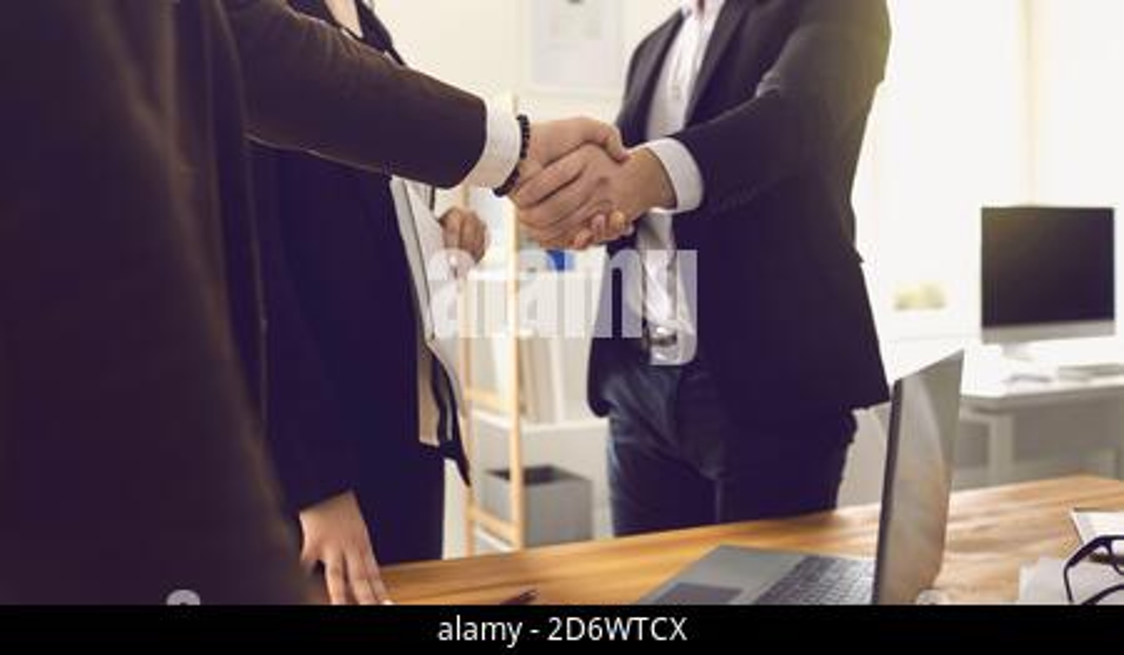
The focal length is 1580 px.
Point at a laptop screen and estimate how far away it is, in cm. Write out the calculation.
Position in the image: (917, 481)
Edge pixels: (900, 603), (937, 363)
Apparent span = sqrt((937 - 900)^2 + (603 - 363)^2) = 243 px
Actual span ≈ 25.4 cm
Depth = focal length * actual span / apparent span = 1580 * 25.4 / 243 = 165.2 cm
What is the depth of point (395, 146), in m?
1.937
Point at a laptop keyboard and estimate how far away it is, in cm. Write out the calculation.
Position in the image: (823, 583)
Edge pixels: (755, 601), (872, 576)
Apparent span = sqrt((872 - 755)^2 + (601 - 576)^2) = 120 px
Actual span ≈ 14.0 cm
Depth = focal length * actual span / apparent span = 1580 * 14.0 / 120 = 184.3 cm
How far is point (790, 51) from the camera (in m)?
2.342
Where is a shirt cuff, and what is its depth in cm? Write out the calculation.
Position in the image: (498, 151)
Edge pixels: (485, 186), (508, 111)
Apparent span = sqrt((508 - 485)^2 + (186 - 111)^2) = 78 px
Actual span ≈ 10.6 cm
Depth = focal length * actual span / apparent span = 1580 * 10.6 / 78 = 214.7 cm
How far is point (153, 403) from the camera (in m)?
1.262
